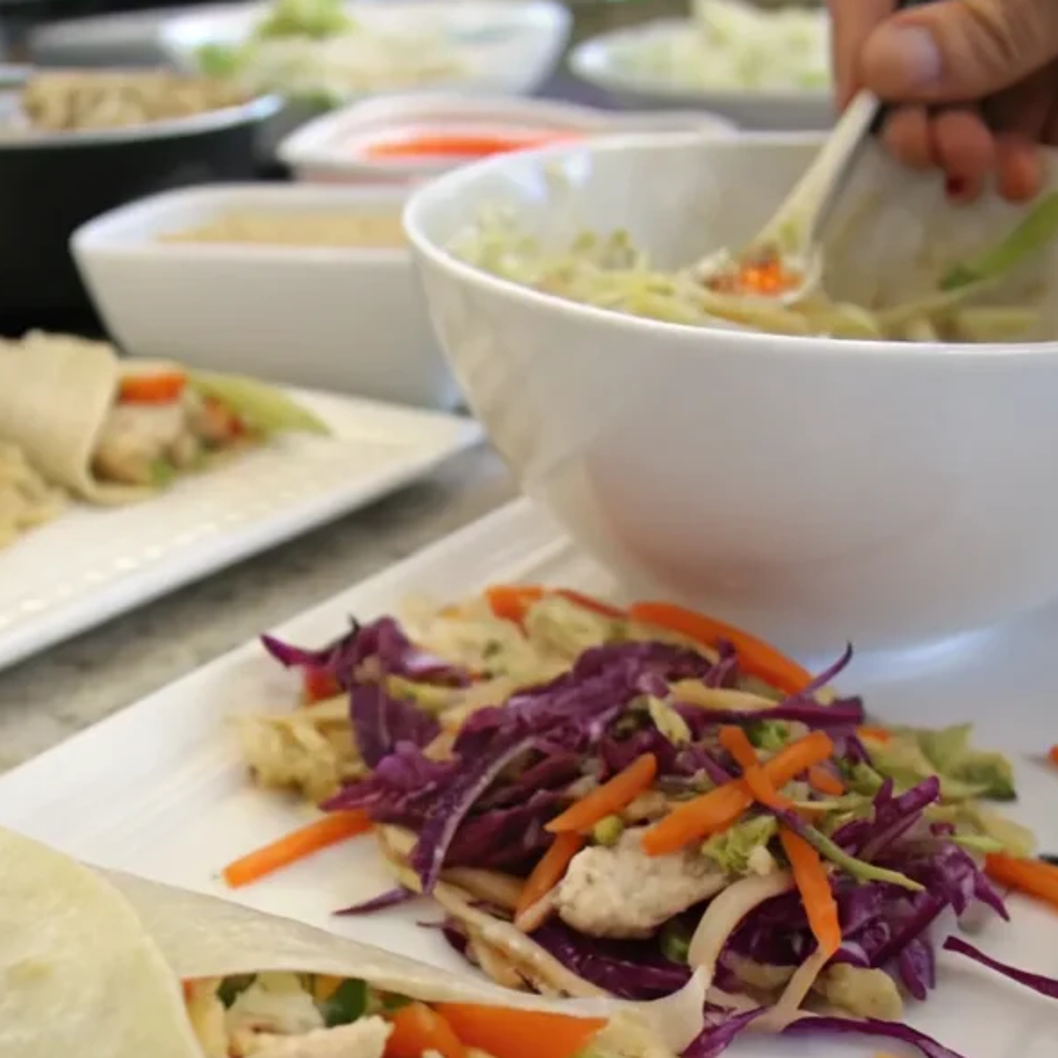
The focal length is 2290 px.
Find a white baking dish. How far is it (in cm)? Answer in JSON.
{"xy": [266, 295], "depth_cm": 74.2}
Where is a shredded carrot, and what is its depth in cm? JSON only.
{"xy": [728, 634], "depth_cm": 51.1}
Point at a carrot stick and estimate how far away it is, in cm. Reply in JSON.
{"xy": [732, 798], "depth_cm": 44.6}
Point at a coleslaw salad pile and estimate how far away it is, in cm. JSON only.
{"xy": [668, 816], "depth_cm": 44.7}
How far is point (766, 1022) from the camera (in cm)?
42.3
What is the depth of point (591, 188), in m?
0.62
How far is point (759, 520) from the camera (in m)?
0.50
